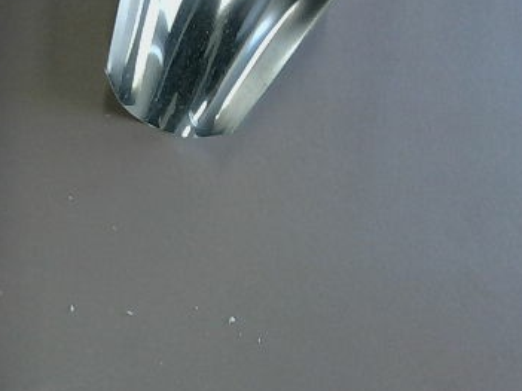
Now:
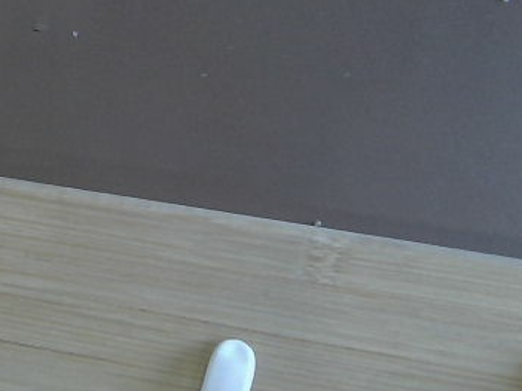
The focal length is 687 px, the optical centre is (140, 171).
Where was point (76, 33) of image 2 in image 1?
out of view
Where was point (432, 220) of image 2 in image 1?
out of view
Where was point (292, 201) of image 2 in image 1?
out of view
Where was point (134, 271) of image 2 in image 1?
out of view
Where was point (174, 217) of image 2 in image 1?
out of view
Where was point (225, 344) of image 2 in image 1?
out of view
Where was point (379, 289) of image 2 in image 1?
out of view
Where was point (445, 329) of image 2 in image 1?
out of view
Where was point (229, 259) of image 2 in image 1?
out of view
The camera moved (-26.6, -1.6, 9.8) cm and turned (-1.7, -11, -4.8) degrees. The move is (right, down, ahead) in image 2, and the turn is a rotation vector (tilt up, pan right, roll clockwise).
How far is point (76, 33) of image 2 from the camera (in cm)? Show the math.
Same point in image 1: out of view, so can't triangulate
Depth by eye ≈ 28.3 cm
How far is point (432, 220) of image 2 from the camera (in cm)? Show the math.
Same point in image 1: out of view, so can't triangulate
Depth by eye ≈ 26.9 cm
